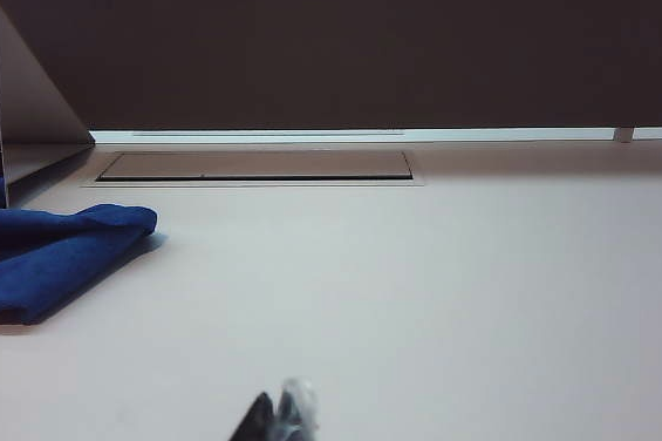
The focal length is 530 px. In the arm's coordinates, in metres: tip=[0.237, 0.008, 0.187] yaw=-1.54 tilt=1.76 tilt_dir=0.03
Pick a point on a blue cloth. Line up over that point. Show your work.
Blue cloth: pixel (18, 264)
Spot straight below the gripper: below the image
Offset right in the image ≈ -0.238 m
Offset up in the image ≈ 0.286 m
Image right, in the arm's axes = (cos(yaw), sin(yaw)) = (cos(-1.54), sin(-1.54)) = (0.031, -1.000)
Image up, in the arm's axes = (-sin(yaw), cos(yaw)) = (1.000, 0.031)
Move = offset right · image right + offset up · image up = -0.238 · (0.031, -1.000) + 0.286 · (1.000, 0.031) = (0.279, 0.247) m
Target = tip + move = (0.237, 0.008) + (0.279, 0.247) = (0.516, 0.255) m
Distance to move = √(0.279² + 0.247²) = 0.373 m
Lined up to begin with (within 0.02 m)? 0.373 ≥ 0.02, so no
